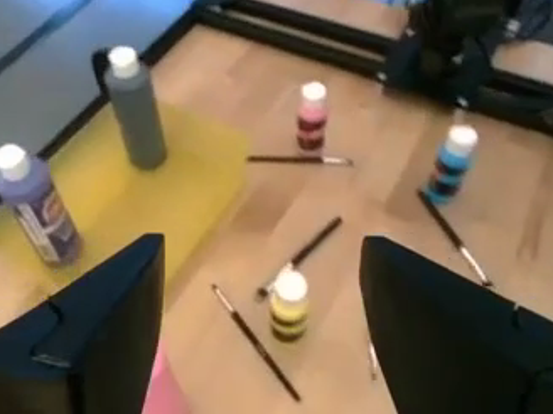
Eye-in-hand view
From the camera's point of view, which is nearer: the purple bottle near (24, 184) or the grey bottle near (128, 83)?
Answer:
The purple bottle
i wonder if the purple bottle near (24, 184) is wider than 6.8 centimetres
Yes or no?
Answer:
No
What would you say the width of the grey bottle near (128, 83) is? (in centimeters) Roughly is fine.
Answer:
5 centimetres
